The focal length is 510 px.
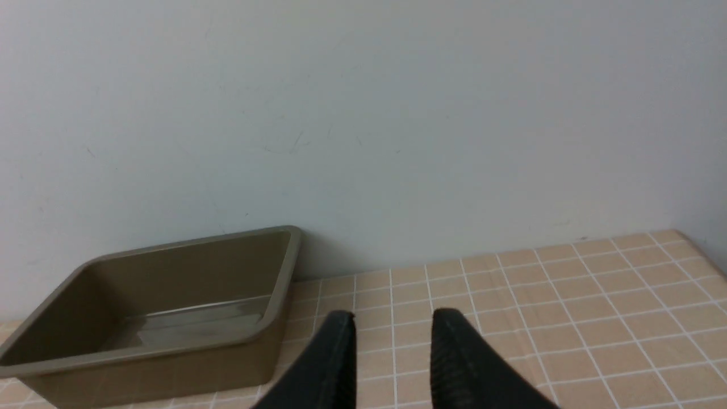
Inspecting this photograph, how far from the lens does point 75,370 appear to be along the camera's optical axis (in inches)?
20.26

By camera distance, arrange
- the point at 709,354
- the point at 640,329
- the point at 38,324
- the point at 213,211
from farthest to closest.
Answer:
the point at 213,211 → the point at 38,324 → the point at 640,329 → the point at 709,354

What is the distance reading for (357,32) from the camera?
57.5 cm

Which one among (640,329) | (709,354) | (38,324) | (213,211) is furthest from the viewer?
(213,211)

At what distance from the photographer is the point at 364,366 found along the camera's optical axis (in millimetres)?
552

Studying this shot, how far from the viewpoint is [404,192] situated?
0.67m

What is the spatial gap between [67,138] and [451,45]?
48.5cm

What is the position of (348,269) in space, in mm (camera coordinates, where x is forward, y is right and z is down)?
(725, -37, 79)

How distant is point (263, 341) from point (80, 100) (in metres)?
0.37

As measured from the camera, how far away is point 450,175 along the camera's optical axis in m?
0.65

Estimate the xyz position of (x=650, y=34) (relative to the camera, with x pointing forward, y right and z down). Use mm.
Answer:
(565, 300, -195)

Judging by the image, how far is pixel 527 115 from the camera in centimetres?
61.2

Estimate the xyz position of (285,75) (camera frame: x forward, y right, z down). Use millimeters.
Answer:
(600, -104, -161)

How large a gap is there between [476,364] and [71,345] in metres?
0.67

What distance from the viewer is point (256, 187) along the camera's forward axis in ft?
2.20

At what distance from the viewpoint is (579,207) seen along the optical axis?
26.27 inches

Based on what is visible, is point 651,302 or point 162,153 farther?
point 162,153

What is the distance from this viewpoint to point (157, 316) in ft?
2.33

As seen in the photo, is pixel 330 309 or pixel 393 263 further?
pixel 393 263

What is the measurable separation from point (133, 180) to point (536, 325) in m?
0.53

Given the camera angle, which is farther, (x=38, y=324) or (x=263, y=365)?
(x=38, y=324)

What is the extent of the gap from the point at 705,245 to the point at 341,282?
488mm

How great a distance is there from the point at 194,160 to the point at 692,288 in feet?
1.97
